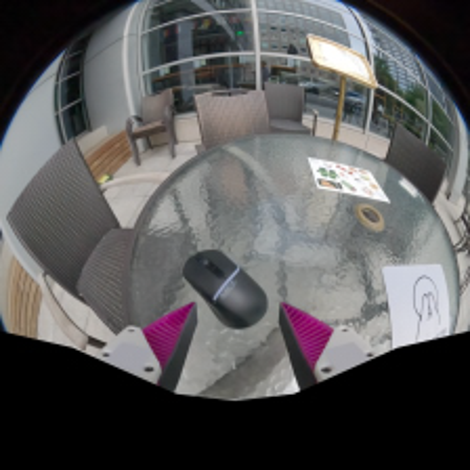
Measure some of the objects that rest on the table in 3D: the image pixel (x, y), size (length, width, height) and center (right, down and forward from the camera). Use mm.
1. black computer mouse: [233, 296]; [106, 54, 44]; [-13, 63, 206] mm

